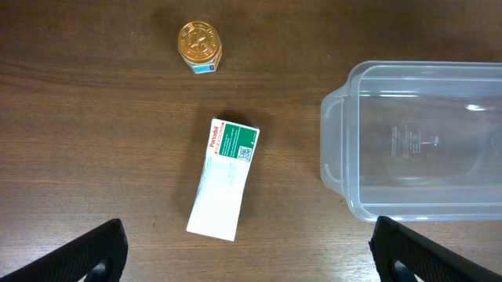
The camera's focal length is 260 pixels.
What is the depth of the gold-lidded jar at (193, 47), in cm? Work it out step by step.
Physical span: about 4.1 cm
Edges: (178, 47), (221, 47)
Span in pixels = 221 - 178 = 43 px
Distance from the camera = focal length * physical span / span in pixels = 260 * 4.1 / 43 = 24.8 cm
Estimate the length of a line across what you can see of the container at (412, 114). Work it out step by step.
Physical span: about 13.6 cm
Edges: (411, 62), (411, 220)
Span in pixels = 220 - 62 = 158 px
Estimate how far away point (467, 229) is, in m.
0.320
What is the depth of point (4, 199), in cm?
27.4
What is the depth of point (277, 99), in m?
0.300
